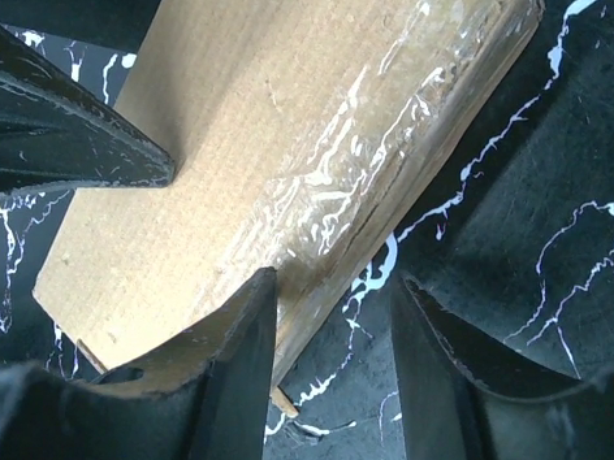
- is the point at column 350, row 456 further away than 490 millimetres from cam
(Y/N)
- N
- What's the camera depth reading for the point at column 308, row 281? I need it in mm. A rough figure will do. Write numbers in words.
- one hundred forty-nine millimetres
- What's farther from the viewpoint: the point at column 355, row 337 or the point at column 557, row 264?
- the point at column 355, row 337
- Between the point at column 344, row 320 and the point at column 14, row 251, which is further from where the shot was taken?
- the point at column 14, row 251
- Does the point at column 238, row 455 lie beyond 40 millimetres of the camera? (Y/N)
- Y
